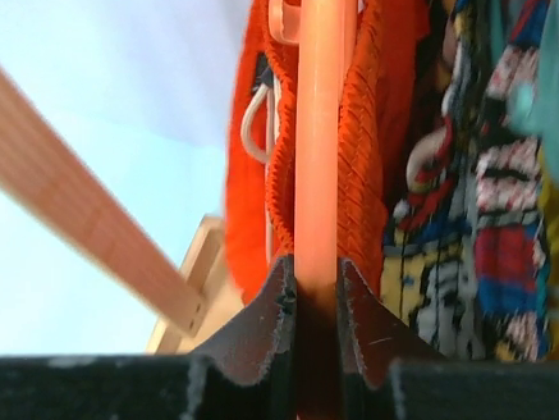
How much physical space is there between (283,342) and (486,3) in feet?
0.625

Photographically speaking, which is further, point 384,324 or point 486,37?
point 486,37

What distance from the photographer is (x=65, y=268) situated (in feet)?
2.263

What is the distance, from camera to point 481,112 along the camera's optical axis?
0.188m

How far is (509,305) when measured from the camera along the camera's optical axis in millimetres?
170

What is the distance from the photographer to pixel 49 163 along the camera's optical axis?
1.040ft

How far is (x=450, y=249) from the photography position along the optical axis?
22.1 centimetres

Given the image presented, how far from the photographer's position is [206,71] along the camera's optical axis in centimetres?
58.1

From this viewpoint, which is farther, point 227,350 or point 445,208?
point 445,208

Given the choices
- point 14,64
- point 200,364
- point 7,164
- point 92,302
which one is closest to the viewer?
point 200,364

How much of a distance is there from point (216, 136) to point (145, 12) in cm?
21.0

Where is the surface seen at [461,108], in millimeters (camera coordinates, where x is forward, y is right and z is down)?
(211, 79, -44)

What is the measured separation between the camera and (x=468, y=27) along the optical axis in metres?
0.214

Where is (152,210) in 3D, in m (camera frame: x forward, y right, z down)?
(0.714, -0.175, 0.001)

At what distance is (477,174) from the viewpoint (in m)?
0.181

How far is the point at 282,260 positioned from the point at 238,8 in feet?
1.299

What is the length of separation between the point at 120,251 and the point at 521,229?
32.3 cm

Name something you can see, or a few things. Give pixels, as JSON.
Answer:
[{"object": "hanger", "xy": [317, 129]}]
